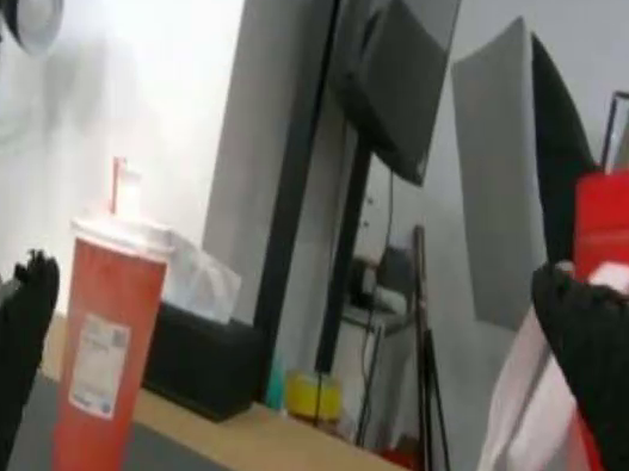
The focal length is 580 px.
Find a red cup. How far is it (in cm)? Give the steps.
Location: (119, 254)
Opposite edges: (64, 362), (143, 370)
Apparent span = sqrt((143 - 64)**2 + (370 - 362)**2) = 79 px
Physical span ~ 6.5 cm
Depth = focal length * physical span / apparent span = 580 * 6.5 / 79 = 47.7 cm
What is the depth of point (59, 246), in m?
1.115
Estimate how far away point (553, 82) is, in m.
1.635
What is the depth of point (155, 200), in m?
1.027
